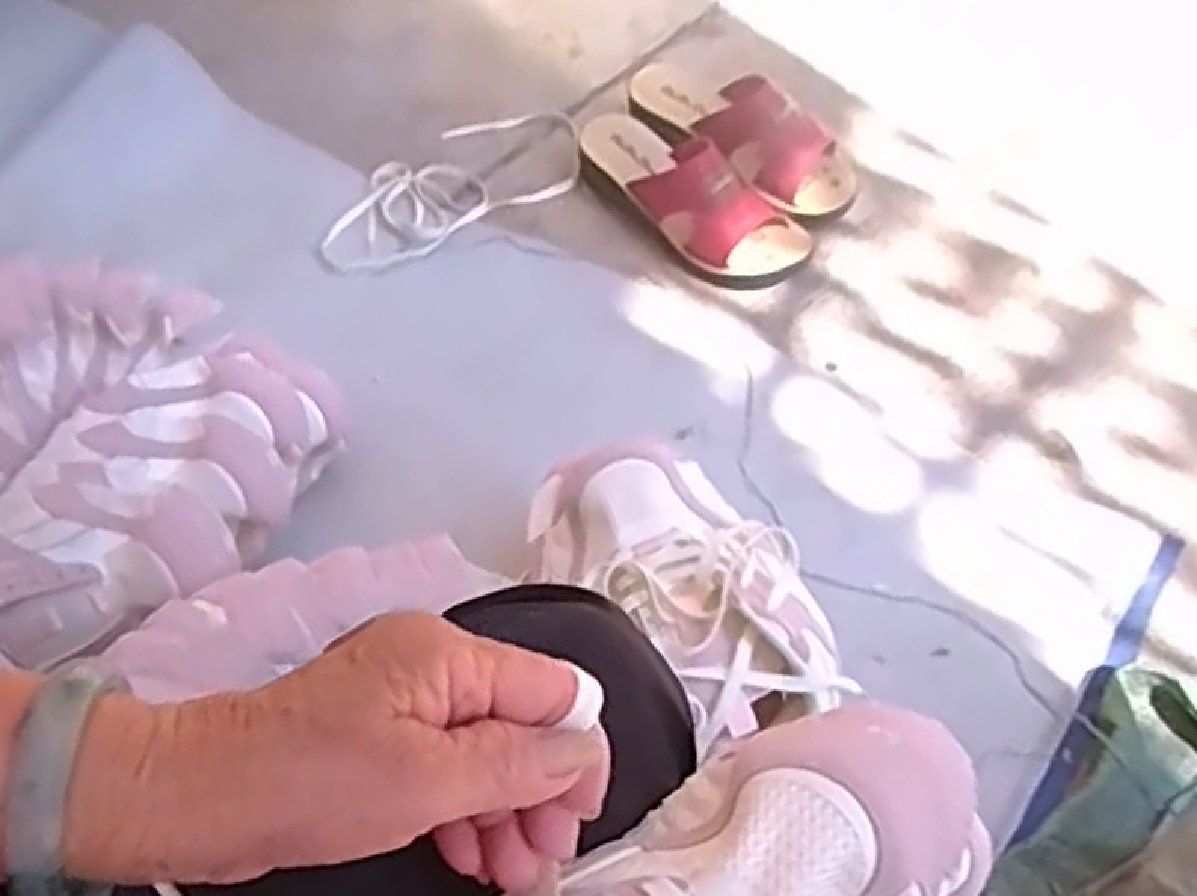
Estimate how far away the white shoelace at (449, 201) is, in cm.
103.8
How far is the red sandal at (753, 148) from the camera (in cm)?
100.7
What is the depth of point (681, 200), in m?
0.944
